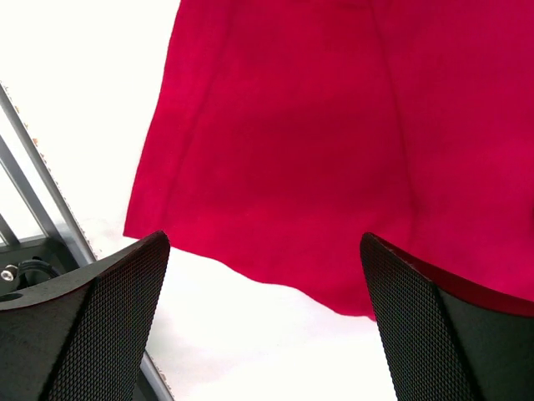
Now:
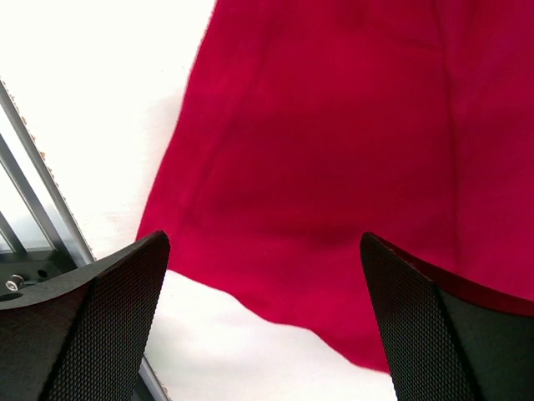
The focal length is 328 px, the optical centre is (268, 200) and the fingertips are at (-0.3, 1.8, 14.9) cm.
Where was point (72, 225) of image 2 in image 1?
[66, 213]
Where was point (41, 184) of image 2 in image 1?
[40, 182]
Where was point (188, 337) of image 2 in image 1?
[181, 319]
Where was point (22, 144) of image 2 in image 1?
[23, 146]
